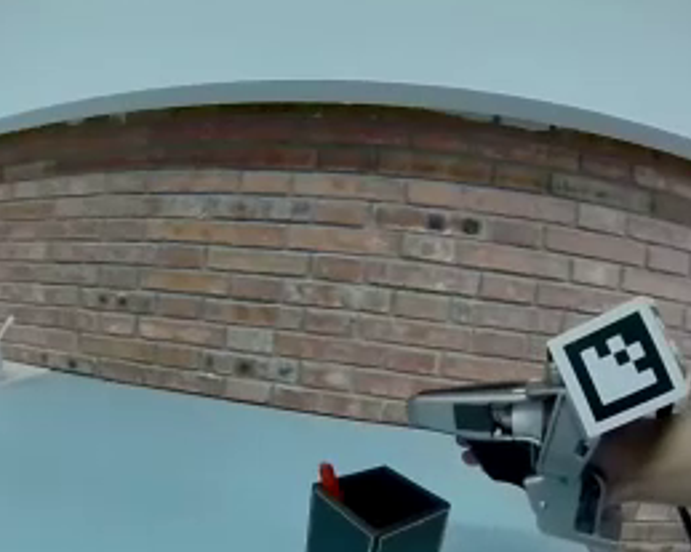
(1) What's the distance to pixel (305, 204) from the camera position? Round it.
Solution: 83 centimetres
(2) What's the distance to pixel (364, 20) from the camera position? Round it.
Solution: 70 centimetres
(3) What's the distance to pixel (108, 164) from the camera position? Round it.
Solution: 89 centimetres
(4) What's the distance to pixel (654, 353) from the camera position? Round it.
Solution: 20 centimetres
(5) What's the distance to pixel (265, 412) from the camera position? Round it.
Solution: 79 centimetres
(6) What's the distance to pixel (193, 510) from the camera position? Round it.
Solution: 41 centimetres
